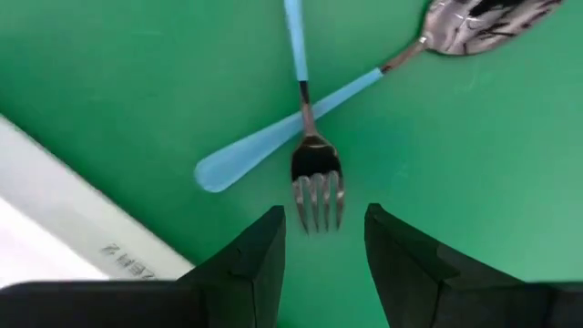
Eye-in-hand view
How far forward along the gripper's axis does the crossed fork near (314, 178) sit relative to the gripper's fingertips in cm? Roughly is fine.
3 cm
